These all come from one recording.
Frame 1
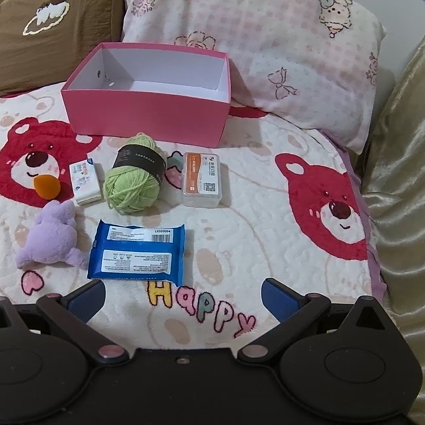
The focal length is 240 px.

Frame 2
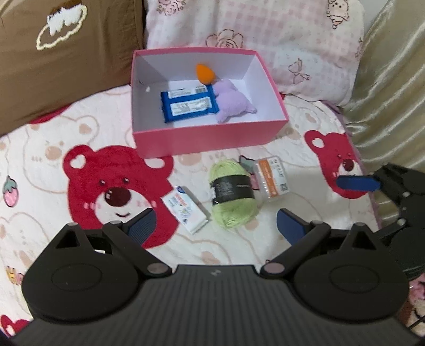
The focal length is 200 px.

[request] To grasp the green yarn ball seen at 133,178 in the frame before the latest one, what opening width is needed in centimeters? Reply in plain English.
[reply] The true width of the green yarn ball seen at 133,178 in the frame before the latest one is 7.5cm.
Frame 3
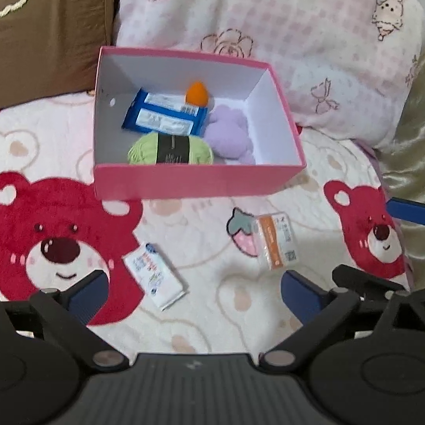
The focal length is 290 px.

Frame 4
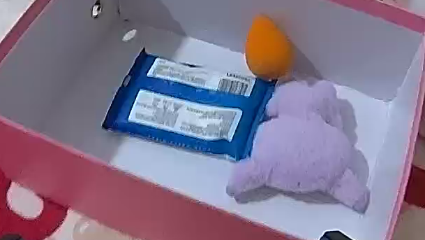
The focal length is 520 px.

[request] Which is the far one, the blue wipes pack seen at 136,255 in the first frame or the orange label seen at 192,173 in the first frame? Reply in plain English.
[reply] Of the pair the blue wipes pack seen at 136,255 in the first frame and the orange label seen at 192,173 in the first frame, the one farther out is the orange label.
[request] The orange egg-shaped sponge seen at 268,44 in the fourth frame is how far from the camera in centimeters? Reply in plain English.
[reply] The depth of the orange egg-shaped sponge seen at 268,44 in the fourth frame is 41.4cm.
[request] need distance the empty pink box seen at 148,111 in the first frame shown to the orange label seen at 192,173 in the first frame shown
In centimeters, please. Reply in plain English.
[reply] Measured point to point, the empty pink box seen at 148,111 in the first frame shown and the orange label seen at 192,173 in the first frame shown are 12.7cm apart.
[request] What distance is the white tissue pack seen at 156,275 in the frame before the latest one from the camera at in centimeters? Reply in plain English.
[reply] The white tissue pack seen at 156,275 in the frame before the latest one lies at roughly 36.5cm from the camera.
